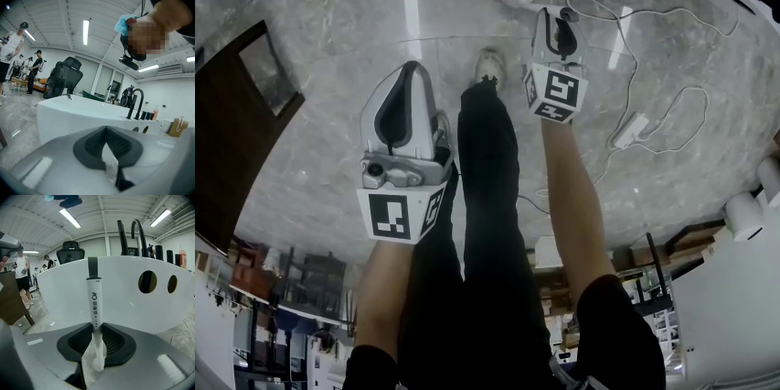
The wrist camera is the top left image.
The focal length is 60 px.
> Checking: how far is the surface at column 75, row 87 from the surface at column 147, row 91 in meters?
4.50 m.
> Checking: how far is the surface at column 105, row 50 from the bathtub located at column 76, row 112 in meters?
3.28 m.
> Checking: how far is the surface at column 94, row 68 from the surface at column 59, row 120 in meters?
3.61 m.
> Checking: how far is the surface at column 104, row 73 from the surface at column 61, row 108 in meters?
3.64 m.
